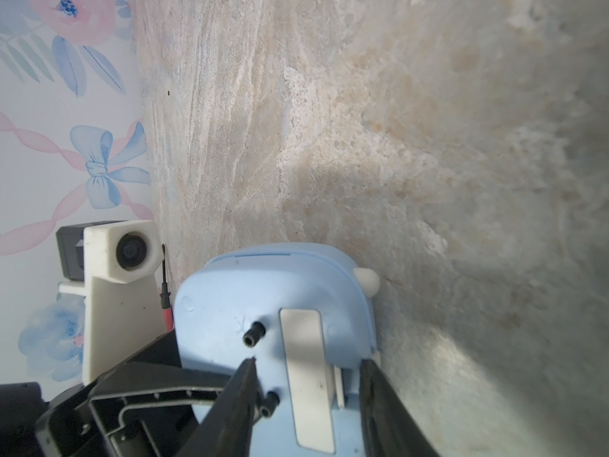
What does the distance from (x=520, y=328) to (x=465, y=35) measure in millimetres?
94

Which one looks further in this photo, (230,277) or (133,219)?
(133,219)

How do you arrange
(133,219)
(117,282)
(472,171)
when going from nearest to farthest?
(472,171) → (117,282) → (133,219)

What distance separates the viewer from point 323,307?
89 millimetres

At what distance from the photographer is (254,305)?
0.099 m

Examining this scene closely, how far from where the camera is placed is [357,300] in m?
0.093

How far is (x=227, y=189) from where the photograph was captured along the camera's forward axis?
23.9cm

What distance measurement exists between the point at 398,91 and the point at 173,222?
38.0 cm

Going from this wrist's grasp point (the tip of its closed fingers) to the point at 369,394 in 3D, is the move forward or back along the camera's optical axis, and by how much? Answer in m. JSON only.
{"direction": "back", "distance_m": 0.018}

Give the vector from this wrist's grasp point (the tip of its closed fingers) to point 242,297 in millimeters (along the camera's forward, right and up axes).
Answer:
(6, -27, 26)

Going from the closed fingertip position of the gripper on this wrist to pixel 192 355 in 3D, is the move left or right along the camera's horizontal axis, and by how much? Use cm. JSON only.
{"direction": "left", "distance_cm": 5.3}

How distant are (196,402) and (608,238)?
15.2cm

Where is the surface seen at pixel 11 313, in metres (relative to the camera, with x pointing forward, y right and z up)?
(0.428, -0.478, -0.130)

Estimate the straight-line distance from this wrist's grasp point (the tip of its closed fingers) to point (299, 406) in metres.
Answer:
0.014

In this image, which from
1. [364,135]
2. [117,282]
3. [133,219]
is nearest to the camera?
[364,135]

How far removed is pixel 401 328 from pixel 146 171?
577 millimetres

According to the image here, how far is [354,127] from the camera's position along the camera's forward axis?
0.124 metres

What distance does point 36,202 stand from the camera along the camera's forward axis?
0.438m

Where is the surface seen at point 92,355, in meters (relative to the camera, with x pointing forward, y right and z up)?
(0.143, -0.116, -0.065)

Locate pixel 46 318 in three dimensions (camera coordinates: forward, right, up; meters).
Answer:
(0.457, -0.449, -0.147)

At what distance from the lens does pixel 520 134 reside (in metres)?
0.078

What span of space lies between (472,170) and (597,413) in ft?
0.246

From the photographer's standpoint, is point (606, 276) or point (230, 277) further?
point (230, 277)

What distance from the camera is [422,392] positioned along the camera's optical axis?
0.112m

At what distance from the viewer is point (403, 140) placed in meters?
0.106

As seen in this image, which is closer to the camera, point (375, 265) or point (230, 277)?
point (230, 277)
